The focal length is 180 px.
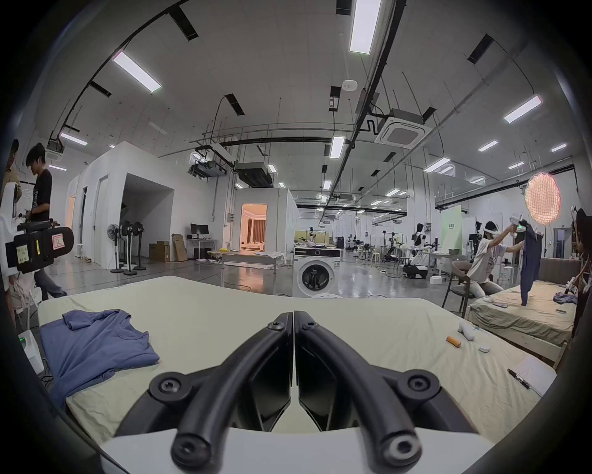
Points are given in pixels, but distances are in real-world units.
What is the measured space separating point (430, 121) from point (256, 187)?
7.556m

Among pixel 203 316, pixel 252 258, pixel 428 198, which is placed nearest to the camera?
pixel 203 316

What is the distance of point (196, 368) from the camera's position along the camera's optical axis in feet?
1.126

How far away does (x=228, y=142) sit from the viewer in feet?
14.895

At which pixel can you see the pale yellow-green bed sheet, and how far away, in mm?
(208, 307), 773 mm

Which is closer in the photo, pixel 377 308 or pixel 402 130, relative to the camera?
pixel 377 308

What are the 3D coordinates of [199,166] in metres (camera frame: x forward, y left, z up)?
(5.577, 3.622, 2.650)

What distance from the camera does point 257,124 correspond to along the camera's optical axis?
570.1 cm

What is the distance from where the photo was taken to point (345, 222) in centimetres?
836.4

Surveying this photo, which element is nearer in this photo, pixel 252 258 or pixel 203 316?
pixel 203 316

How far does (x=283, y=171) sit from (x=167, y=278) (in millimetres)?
8703

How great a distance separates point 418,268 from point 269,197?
6.161 metres

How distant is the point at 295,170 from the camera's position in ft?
29.108

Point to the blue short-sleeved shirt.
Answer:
(96, 346)

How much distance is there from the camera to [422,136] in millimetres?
2753

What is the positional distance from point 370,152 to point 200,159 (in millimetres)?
7482

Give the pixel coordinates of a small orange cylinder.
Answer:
(453,342)

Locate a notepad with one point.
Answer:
(535, 373)

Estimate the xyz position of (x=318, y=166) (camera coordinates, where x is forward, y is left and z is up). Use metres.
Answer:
(8.688, -1.161, 3.721)

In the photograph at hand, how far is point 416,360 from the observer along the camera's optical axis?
1.263 ft

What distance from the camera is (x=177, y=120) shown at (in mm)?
4860
